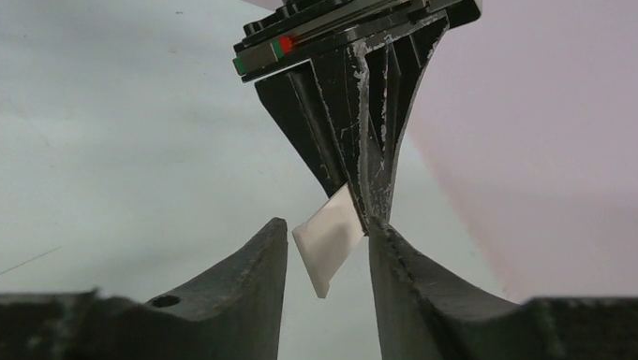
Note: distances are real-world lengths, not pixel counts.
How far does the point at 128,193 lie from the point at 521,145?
61.0 centimetres

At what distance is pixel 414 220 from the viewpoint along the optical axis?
0.633m

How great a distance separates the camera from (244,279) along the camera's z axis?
8.8cm

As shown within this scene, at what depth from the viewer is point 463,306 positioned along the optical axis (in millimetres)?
69

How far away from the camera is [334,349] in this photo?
39.7cm

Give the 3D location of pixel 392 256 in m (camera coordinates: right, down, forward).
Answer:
(0.019, 0.020, 0.103)

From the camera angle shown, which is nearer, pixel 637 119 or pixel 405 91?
pixel 405 91

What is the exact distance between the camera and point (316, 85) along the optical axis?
0.160m

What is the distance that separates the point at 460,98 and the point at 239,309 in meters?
0.748

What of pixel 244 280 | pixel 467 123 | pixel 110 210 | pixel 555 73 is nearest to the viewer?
pixel 244 280

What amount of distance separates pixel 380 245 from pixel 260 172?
1.217ft

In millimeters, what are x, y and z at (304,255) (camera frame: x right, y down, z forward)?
(-5, 26, 140)

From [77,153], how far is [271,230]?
0.953 ft

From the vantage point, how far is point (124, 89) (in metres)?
0.417

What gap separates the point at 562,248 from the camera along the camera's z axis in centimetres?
64.5

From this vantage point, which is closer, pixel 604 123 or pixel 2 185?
pixel 2 185

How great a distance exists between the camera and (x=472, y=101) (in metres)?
0.729

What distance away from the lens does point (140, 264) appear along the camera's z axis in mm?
325

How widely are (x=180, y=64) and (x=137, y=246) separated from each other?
256 mm

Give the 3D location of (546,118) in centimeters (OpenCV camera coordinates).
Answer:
(37.5, -10.2, 65.0)

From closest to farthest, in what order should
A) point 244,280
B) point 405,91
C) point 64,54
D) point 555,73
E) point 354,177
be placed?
point 244,280 → point 354,177 → point 405,91 → point 64,54 → point 555,73

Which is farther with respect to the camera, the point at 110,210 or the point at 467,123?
the point at 467,123

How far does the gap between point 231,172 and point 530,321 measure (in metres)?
0.426
